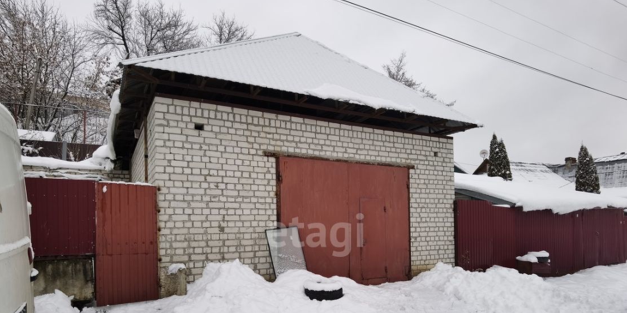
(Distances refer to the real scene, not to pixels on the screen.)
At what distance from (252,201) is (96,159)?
697 centimetres

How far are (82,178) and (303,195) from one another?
3.79 m

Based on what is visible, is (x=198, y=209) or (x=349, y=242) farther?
(x=349, y=242)

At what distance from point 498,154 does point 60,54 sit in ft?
84.1

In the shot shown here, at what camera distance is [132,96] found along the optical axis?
7059 millimetres

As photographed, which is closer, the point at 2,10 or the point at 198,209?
the point at 198,209

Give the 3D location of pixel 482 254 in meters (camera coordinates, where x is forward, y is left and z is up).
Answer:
(9.58, -4.35, -2.52)

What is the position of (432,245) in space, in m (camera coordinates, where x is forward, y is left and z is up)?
(8.89, -2.84, -2.12)

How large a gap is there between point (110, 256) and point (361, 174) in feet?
16.1

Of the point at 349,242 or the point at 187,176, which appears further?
the point at 349,242

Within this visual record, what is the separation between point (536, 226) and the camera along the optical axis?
10709 mm

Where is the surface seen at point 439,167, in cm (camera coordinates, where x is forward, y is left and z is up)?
(929, -313, -27)

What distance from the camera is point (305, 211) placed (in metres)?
7.32

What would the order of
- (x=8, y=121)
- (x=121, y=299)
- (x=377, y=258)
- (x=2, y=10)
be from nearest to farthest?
(x=8, y=121)
(x=121, y=299)
(x=377, y=258)
(x=2, y=10)

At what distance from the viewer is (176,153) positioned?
6.33 metres

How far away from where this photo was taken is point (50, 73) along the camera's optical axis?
18.9 meters

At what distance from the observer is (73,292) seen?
5.38m

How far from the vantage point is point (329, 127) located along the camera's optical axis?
25.9 ft

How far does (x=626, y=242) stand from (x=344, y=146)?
1227 cm

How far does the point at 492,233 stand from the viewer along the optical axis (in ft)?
32.3

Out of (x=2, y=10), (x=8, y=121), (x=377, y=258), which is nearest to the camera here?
(x=8, y=121)

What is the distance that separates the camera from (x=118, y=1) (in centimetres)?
2278

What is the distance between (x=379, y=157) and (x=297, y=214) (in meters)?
2.42
